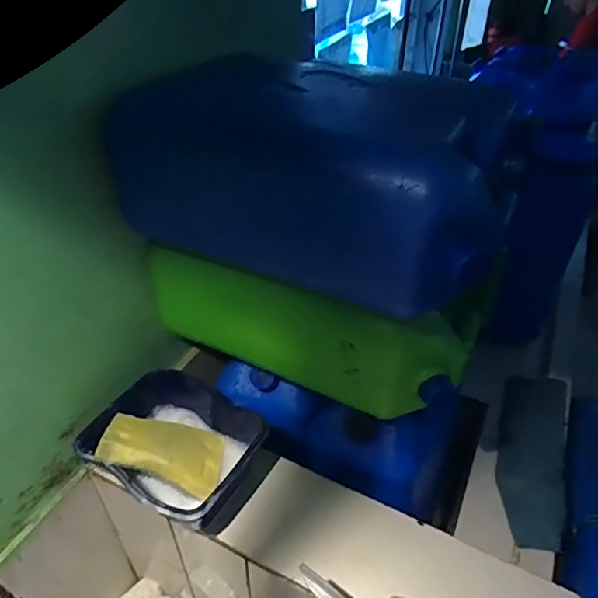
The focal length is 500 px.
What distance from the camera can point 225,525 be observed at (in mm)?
626

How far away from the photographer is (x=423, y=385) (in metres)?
0.565

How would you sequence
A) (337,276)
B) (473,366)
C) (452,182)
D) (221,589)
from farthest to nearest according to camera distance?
1. (473,366)
2. (221,589)
3. (337,276)
4. (452,182)

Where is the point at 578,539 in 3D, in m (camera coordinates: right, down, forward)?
(0.407, 0.350, 0.727)

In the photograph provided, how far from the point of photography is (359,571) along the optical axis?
576 mm

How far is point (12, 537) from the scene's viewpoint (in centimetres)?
59.5

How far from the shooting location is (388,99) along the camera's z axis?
1.581ft

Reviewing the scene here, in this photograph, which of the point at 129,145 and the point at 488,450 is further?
the point at 488,450

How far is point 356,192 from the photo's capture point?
0.438 meters

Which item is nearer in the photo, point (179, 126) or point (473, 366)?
point (179, 126)

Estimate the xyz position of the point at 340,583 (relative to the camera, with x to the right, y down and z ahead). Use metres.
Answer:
(0.047, 0.322, 0.565)

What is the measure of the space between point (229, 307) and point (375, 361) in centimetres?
19.5

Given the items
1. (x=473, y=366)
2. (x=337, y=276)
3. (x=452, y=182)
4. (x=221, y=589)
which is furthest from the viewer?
(x=473, y=366)

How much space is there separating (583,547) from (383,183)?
0.630 metres

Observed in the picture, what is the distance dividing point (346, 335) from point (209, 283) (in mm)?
185

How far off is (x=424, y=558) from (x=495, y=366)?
525 mm

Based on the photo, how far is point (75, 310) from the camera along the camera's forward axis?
585mm

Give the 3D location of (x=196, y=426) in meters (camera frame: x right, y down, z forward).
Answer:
(-0.146, 0.181, 0.708)

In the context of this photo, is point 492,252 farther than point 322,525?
No

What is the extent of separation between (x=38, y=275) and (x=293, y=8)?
63.2 cm

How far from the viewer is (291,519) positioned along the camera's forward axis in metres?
0.618

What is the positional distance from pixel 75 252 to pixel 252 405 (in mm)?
339

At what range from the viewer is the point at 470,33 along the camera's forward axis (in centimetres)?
252.4
